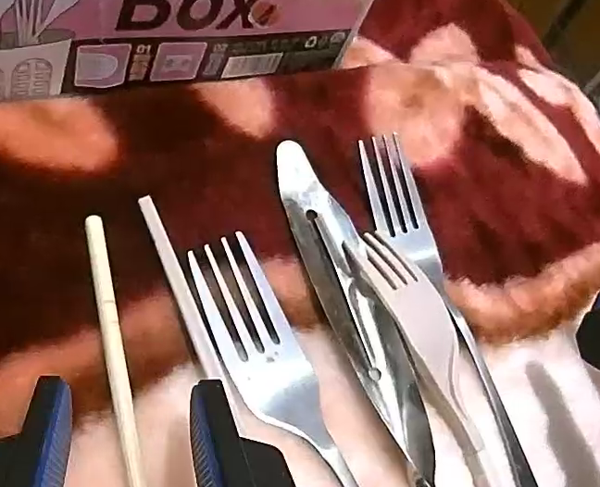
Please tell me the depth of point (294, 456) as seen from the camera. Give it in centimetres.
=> The z-distance from the camera to point (294, 456) is 14.5 cm.
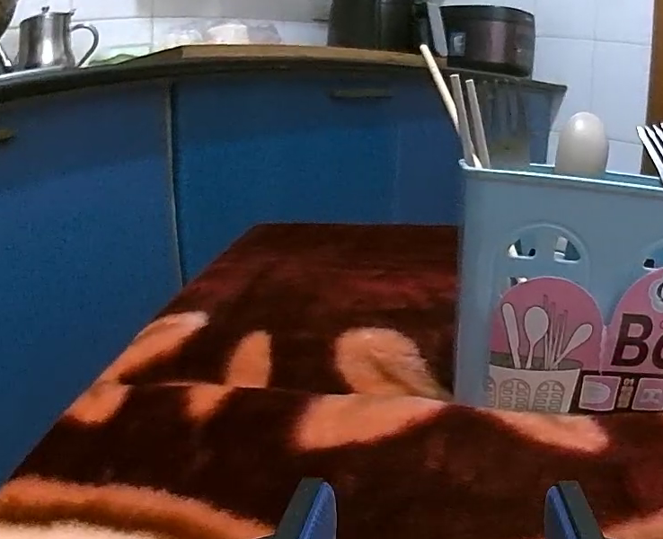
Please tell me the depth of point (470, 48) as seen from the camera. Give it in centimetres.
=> The z-distance from the camera to point (470, 48) is 137.9 cm.
